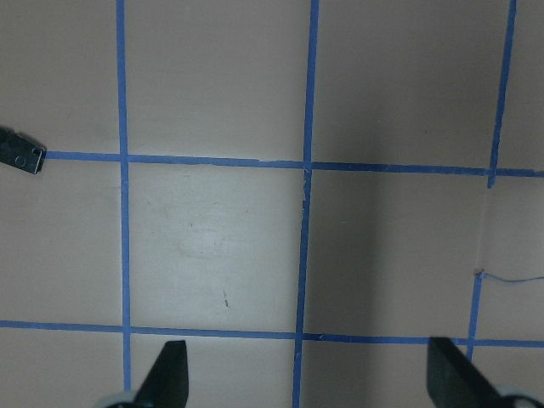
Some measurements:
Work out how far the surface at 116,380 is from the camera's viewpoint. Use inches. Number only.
22.2

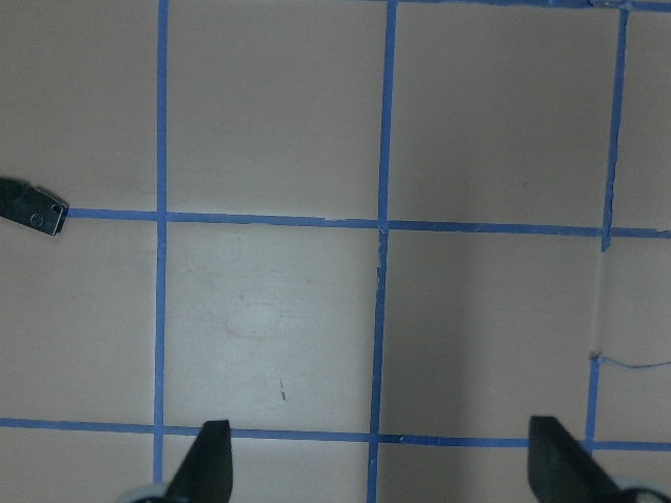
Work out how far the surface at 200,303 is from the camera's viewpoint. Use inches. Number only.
21.2

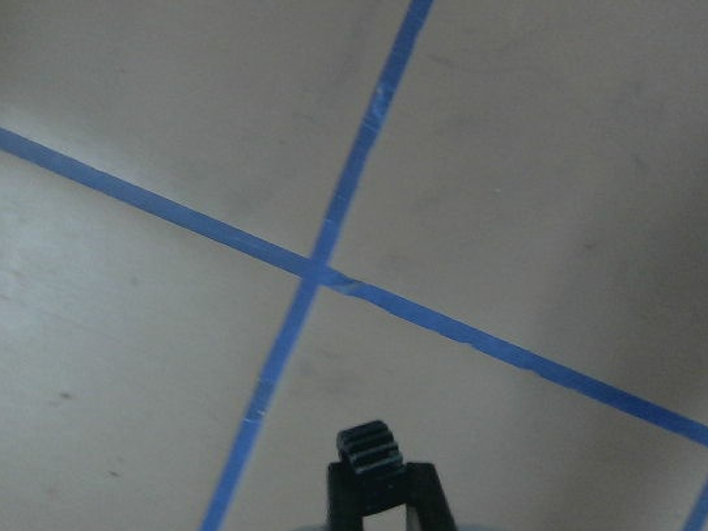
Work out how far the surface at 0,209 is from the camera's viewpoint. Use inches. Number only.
11.9

